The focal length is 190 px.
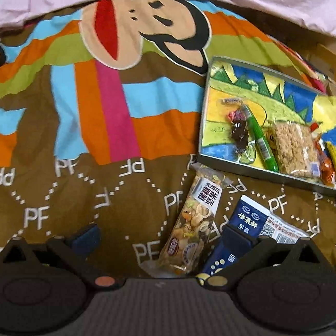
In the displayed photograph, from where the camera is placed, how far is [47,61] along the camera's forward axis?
0.830 ft

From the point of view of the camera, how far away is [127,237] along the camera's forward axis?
185 mm

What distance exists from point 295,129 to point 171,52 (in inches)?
10.39

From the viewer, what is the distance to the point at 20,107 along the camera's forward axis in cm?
23.7

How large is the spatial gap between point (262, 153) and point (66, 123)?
29.0 centimetres

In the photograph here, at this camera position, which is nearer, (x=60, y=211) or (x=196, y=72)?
(x=60, y=211)

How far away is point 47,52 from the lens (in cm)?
25.5

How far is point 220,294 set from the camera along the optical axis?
2.05 inches

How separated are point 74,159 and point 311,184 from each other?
0.328 meters

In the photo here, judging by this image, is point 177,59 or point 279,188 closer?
point 279,188

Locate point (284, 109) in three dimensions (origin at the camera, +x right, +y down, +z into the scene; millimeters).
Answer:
(240, -123, 329)

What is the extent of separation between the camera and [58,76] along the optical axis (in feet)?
0.840

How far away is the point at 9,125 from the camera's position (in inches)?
8.24

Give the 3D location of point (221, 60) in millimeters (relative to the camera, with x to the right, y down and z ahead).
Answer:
(116, -231, 352)

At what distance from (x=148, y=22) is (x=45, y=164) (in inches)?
13.69

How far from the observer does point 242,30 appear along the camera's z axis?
360 mm
